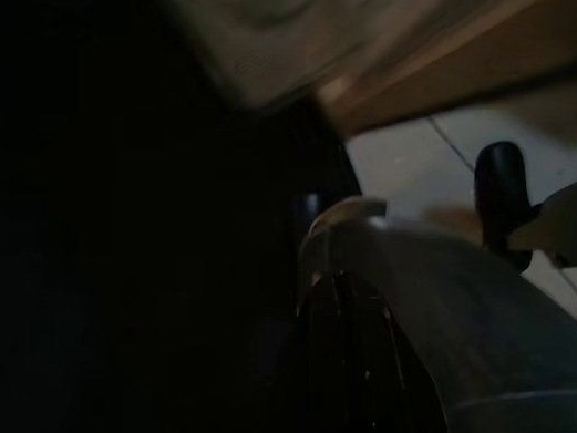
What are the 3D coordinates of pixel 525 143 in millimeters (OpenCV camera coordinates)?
(354, -109, 652)

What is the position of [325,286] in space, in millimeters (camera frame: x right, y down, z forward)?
(8, 16, 99)

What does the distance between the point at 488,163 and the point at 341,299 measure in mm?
598

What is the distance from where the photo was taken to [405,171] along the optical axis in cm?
64.4

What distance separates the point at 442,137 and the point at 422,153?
0.037m

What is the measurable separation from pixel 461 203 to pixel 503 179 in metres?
0.075

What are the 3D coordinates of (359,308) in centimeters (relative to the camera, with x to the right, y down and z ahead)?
(1.4, 1.8, 8.8)

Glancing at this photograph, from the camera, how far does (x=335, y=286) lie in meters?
0.097

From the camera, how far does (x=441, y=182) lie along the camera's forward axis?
649 mm

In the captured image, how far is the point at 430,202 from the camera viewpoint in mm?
650

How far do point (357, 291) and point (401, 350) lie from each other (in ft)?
0.061

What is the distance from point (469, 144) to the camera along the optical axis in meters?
0.648

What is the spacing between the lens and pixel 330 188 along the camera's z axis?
0.623 meters

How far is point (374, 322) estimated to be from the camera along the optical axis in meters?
0.083

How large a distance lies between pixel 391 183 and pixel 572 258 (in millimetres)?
275

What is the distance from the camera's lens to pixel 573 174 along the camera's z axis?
655 mm

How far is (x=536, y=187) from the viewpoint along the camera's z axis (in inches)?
25.97
